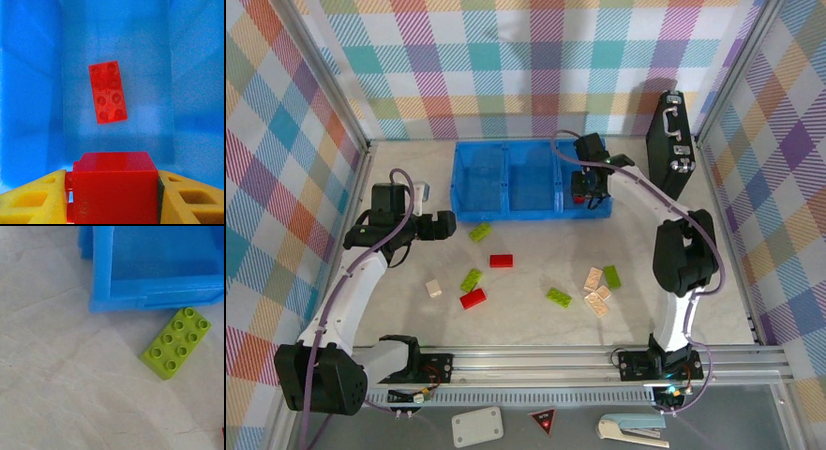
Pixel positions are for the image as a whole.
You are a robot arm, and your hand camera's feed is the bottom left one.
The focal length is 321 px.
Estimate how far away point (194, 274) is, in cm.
31.4
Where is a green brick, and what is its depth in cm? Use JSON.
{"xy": [176, 342], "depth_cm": 27.4}
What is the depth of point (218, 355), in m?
0.300
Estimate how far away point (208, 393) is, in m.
0.288
